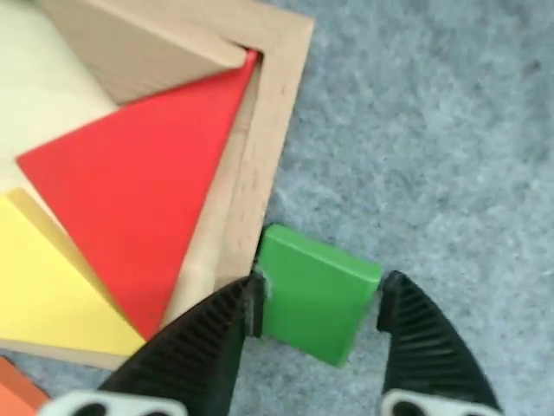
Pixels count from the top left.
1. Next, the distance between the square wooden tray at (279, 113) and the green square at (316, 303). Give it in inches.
Roughly 2.2 in.
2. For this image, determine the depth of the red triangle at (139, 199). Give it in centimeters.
10.3 cm, roughly.
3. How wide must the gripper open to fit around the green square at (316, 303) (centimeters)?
Roughly 3.5 cm.
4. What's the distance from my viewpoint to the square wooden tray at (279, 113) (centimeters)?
9.3 cm, roughly.
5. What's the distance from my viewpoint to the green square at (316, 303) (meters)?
Somewhere near 0.115 m.
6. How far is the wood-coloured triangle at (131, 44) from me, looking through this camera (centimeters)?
The depth is 8.7 cm.
